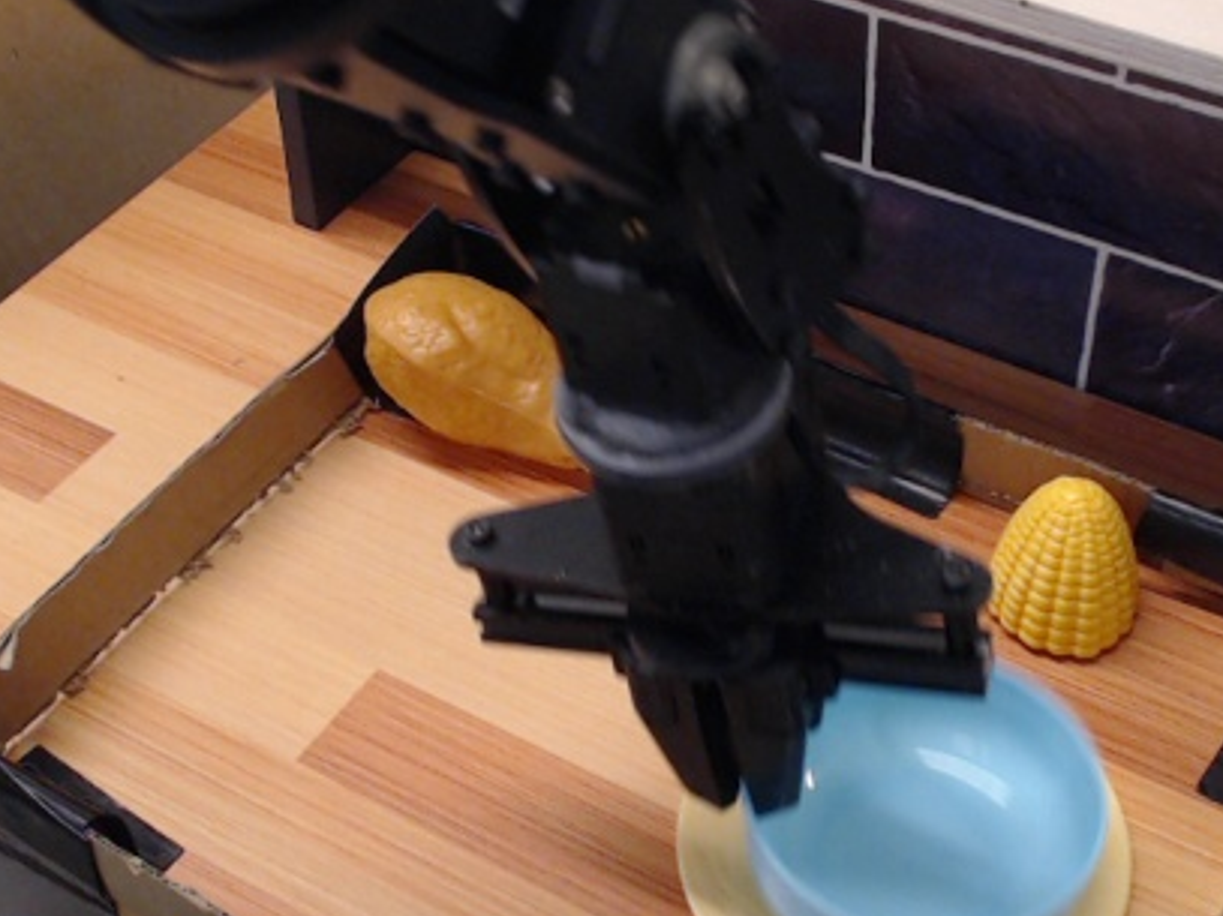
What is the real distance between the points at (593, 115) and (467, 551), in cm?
14.0
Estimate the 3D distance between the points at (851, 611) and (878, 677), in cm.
2.4
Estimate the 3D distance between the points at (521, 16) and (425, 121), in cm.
1.9
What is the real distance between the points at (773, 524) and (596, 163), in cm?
10.7
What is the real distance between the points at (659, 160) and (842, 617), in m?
0.112
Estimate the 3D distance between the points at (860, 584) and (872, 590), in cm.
0.3
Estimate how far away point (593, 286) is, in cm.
28.0
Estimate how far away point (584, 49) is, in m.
0.221
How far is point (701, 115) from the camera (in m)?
0.245
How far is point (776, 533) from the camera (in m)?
0.327
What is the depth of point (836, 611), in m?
0.327
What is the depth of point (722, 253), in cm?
26.2
